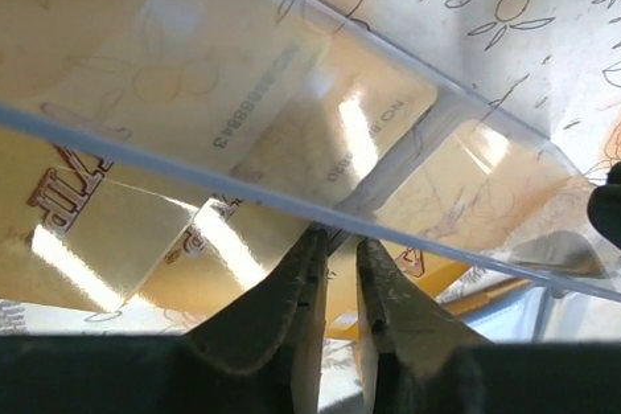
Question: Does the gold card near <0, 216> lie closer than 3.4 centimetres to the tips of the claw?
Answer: No

